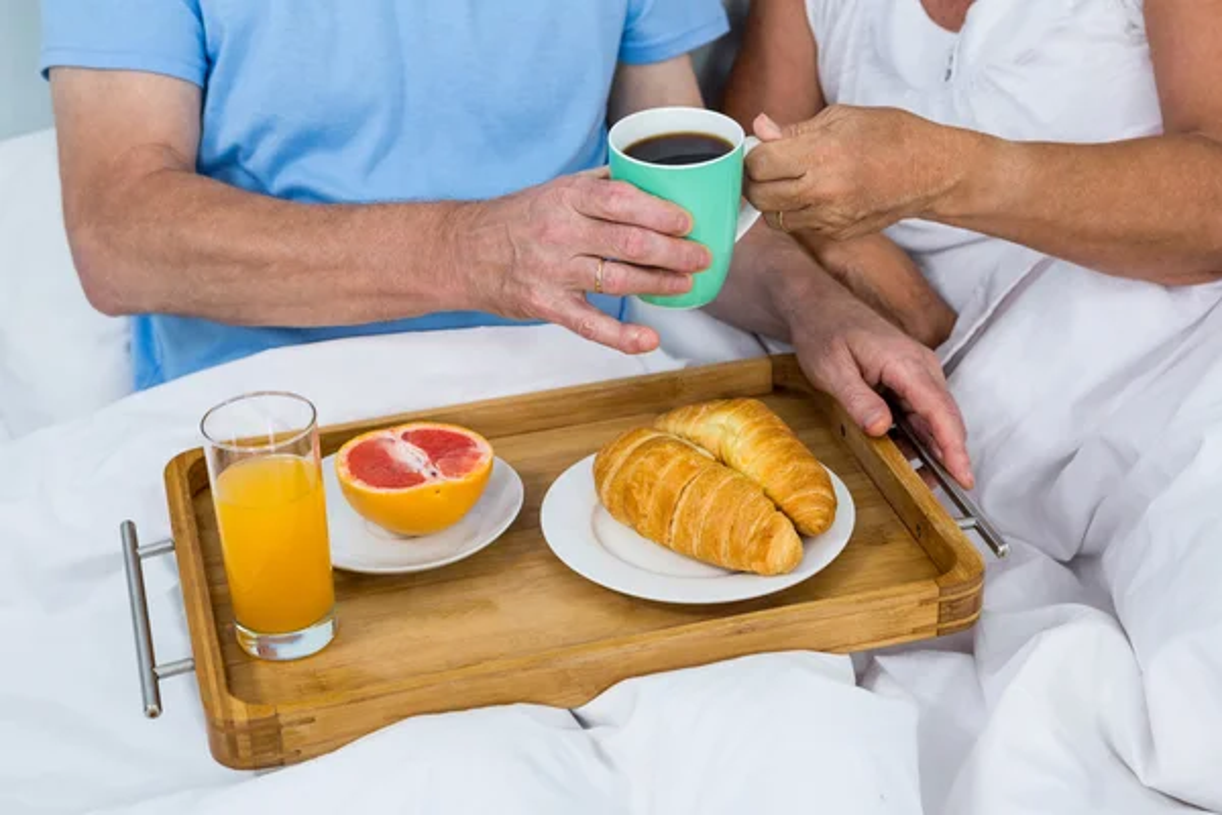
Tell me the distance from the viewpoint to the teal coffee mug at x=689, y=182. Answer in metres. A rough figure will do. Digits only.
Answer: 1.3
How far into the scene is the drinking glass at x=271, y=522, counting from the camera? Answer in metres. A rough figure will do. Digits only.
Answer: 1.3
How far does the camera sit from the white plate with croissant at x=701, y=506? Answer in metres. A rough figure will do. Digits only.
Answer: 1.4
Compute the depth of the wooden breakfast tray at x=546, y=602 in camera coordinates. Answer in metres. A rough figure will do. Digits only.
Answer: 1.4
How much is the distance from the white plate with croissant at x=701, y=506 to the teal coffee mug at x=689, y=182? Answer in metres. A rough figure will do. Digits only.
Answer: 0.2
Tell me the distance from the viewpoint to the croissant at x=693, y=504. Answer in metres. A rough figure will do. Digits only.
Answer: 1.4
